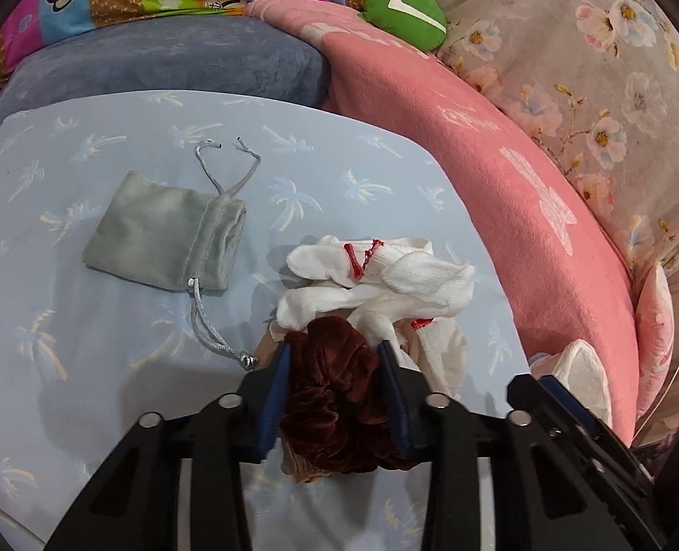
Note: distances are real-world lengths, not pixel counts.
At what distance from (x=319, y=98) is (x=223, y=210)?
0.534 meters

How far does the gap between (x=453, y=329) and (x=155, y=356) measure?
166mm

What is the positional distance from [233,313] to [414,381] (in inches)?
3.97

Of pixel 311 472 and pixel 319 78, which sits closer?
pixel 311 472

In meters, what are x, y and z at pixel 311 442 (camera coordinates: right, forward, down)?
(-0.012, 0.103, 0.070)

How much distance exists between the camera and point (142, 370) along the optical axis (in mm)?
108

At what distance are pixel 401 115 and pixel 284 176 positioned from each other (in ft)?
1.032

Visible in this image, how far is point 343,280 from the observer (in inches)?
5.91

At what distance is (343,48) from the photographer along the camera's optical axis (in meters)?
0.432

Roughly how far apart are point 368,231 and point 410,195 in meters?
0.084

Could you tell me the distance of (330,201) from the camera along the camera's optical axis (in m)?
0.218

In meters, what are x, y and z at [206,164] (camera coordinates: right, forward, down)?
(-0.101, 0.184, -0.085)

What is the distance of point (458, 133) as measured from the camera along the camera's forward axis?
0.361 metres

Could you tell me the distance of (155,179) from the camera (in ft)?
0.527

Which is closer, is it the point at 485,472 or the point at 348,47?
the point at 485,472

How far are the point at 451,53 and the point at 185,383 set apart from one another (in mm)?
1242

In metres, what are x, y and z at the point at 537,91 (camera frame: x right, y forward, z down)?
(0.680, 0.618, -0.629)

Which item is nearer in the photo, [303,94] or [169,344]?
[169,344]

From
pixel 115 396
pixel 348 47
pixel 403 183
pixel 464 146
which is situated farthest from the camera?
pixel 348 47

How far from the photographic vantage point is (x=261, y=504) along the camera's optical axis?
9.9 cm

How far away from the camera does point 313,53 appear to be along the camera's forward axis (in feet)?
1.506

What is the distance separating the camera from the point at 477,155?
1.156ft

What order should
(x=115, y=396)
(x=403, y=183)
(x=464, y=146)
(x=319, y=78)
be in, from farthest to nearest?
(x=319, y=78), (x=464, y=146), (x=403, y=183), (x=115, y=396)
